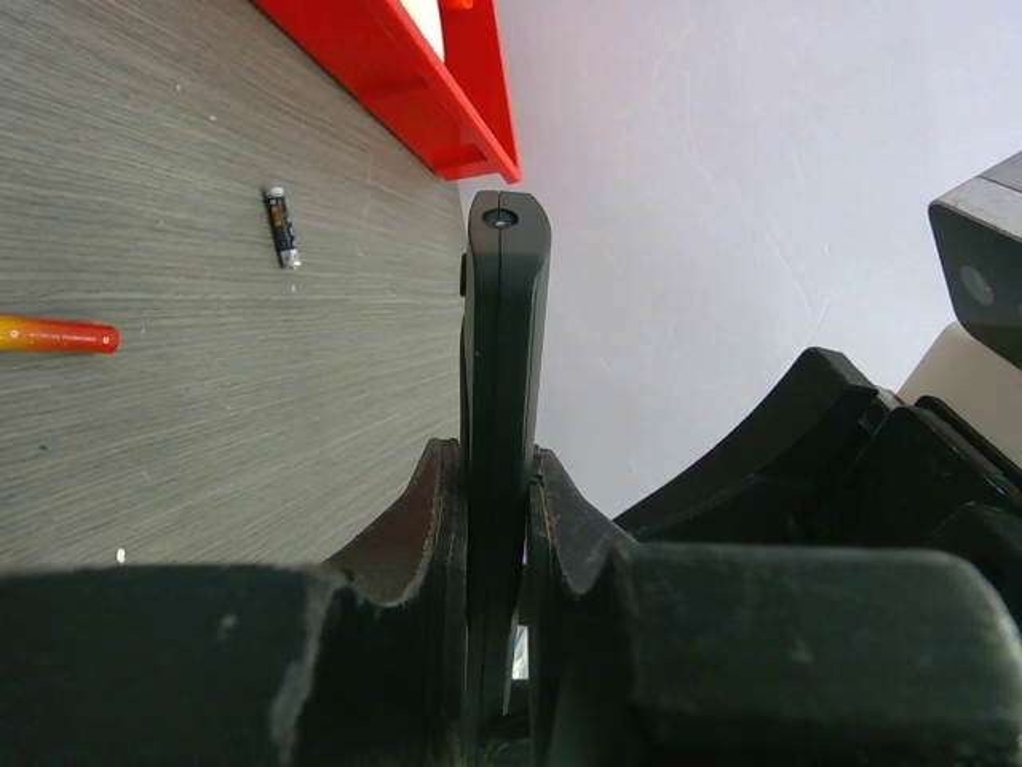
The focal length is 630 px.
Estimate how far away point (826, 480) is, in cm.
16.8
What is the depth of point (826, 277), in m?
0.663
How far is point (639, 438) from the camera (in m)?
0.718
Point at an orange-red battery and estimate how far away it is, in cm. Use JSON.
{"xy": [23, 334], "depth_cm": 18.2}
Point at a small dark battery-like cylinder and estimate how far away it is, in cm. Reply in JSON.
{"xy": [281, 227], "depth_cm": 32.9}
